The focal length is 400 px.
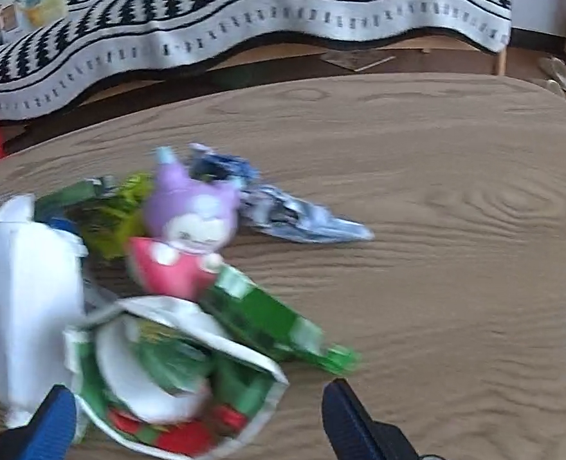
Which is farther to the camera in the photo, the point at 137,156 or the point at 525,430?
the point at 137,156

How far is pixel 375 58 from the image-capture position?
1459 millimetres

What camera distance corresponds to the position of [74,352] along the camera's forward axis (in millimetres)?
140

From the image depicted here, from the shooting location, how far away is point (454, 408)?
0.532 feet

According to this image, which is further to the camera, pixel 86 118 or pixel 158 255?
pixel 86 118

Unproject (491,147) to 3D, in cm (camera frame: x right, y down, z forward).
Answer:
(17.8, -7.4, 29.5)

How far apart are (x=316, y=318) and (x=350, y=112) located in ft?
0.693

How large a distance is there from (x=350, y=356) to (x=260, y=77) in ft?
4.368

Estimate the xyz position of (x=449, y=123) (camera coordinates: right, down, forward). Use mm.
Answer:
(150, -97, 322)

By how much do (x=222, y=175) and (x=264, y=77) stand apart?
122.6cm

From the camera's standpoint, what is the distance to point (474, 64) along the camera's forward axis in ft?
4.181

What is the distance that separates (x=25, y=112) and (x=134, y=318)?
1.043m

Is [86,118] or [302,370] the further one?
[86,118]

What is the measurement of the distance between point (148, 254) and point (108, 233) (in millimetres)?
49

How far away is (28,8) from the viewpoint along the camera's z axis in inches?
42.10

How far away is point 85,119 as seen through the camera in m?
0.974

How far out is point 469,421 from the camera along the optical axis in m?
0.156

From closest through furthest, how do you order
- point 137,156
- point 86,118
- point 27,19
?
1. point 137,156
2. point 86,118
3. point 27,19

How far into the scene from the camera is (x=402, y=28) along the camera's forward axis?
32.91 inches

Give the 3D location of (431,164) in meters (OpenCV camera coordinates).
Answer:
(0.115, -0.052, 0.285)

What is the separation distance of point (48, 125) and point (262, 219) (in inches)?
39.10

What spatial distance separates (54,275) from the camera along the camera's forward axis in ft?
0.540

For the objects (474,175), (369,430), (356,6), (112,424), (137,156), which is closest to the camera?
(369,430)
